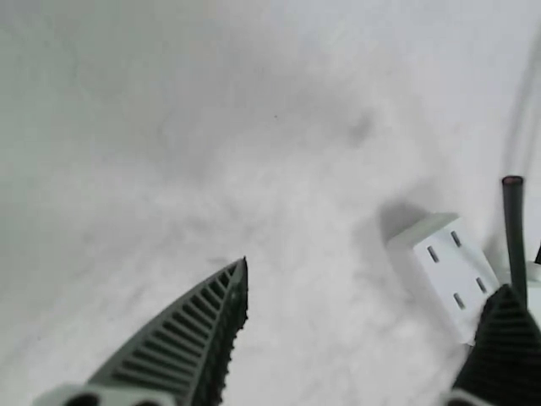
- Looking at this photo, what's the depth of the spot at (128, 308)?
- 0.154 meters
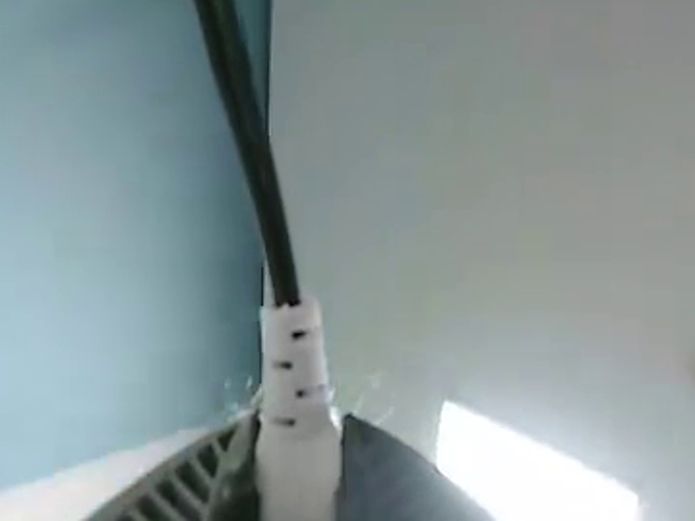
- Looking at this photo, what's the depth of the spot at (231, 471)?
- 0.111 meters
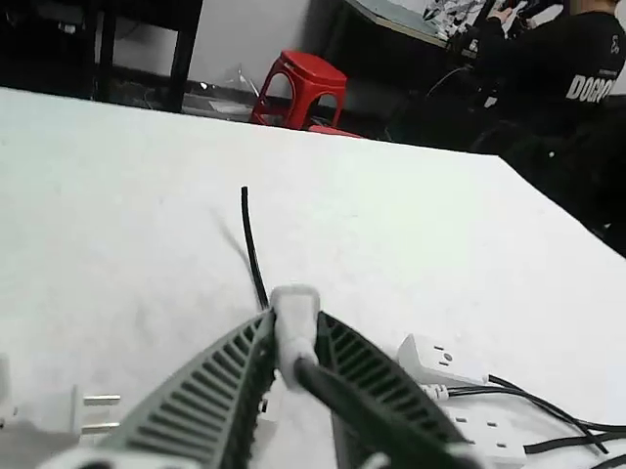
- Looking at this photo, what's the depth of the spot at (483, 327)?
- 0.312 meters
